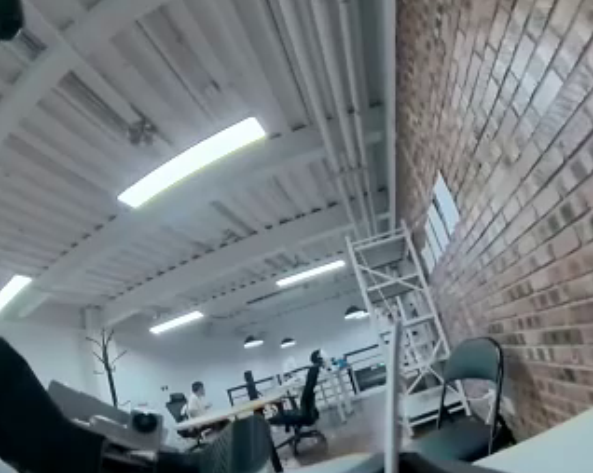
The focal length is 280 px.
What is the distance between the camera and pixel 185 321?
5.087 m

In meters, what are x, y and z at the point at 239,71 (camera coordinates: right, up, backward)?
(-0.480, 1.244, -2.173)

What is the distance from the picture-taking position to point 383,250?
10.827 feet

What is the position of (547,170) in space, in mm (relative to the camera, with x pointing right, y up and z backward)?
(575, 199, -509)

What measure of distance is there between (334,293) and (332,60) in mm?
3553

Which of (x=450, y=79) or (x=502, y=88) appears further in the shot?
(x=450, y=79)

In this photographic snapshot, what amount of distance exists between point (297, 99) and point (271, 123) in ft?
1.121

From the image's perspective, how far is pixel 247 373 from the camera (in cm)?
461.5

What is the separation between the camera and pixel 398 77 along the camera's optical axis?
1.603m

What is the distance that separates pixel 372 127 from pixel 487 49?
201.2 cm

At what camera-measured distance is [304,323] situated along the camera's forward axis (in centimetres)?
464.2

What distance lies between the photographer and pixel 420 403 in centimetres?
227.9

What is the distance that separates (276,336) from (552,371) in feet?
14.716

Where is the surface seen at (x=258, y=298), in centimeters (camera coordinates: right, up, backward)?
(-68.1, -104.9, -495.0)

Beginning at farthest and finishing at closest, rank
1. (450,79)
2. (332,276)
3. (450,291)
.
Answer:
(332,276)
(450,291)
(450,79)

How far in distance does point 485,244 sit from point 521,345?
1.459 feet

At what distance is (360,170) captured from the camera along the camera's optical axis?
2.866 meters

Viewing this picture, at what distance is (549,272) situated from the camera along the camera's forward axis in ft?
1.848

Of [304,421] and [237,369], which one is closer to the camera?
[304,421]

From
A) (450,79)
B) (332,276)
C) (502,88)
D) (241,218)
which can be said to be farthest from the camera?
(332,276)

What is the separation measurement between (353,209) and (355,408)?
2965mm

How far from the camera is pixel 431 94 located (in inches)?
45.44

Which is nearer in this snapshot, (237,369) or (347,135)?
(347,135)
